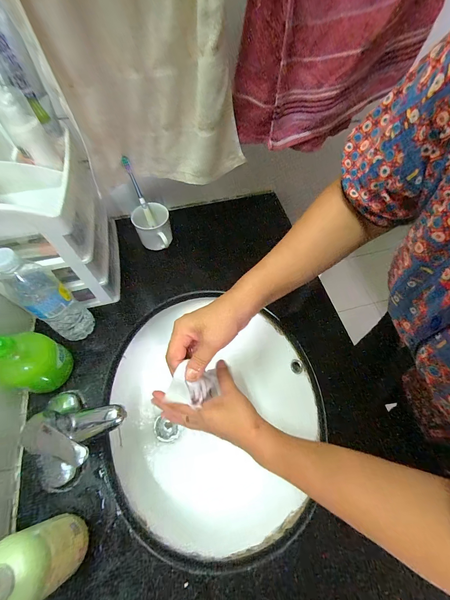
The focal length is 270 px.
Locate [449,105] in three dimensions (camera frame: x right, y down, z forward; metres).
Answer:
(0.173, -0.150, 0.207)

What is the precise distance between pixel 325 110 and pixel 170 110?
0.239 metres

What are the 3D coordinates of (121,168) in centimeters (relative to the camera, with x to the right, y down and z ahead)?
(-20.1, -25.5, 52.0)

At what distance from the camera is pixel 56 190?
0.435 metres

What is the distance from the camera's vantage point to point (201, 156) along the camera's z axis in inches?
18.18

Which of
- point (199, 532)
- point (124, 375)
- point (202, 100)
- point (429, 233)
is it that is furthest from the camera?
point (124, 375)

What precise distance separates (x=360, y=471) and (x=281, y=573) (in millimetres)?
212

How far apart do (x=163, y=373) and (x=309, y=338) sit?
0.357 meters

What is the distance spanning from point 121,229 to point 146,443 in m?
0.489

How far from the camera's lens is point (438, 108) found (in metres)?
0.212

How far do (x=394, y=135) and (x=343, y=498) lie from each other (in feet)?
1.170

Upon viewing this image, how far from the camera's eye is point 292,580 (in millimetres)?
353

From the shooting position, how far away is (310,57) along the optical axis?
36.2cm

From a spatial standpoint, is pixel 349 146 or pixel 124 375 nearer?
pixel 349 146

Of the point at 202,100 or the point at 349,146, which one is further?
the point at 202,100

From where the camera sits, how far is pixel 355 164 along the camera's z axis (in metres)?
0.314

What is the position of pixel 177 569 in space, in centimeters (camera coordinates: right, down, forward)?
(-6.3, 35.9, 35.7)

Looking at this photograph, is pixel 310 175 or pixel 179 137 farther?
pixel 310 175

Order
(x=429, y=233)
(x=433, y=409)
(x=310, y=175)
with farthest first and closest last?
1. (x=310, y=175)
2. (x=433, y=409)
3. (x=429, y=233)

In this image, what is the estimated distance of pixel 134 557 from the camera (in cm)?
36.5

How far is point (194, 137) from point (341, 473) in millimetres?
503

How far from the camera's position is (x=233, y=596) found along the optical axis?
348 mm

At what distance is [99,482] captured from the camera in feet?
1.332
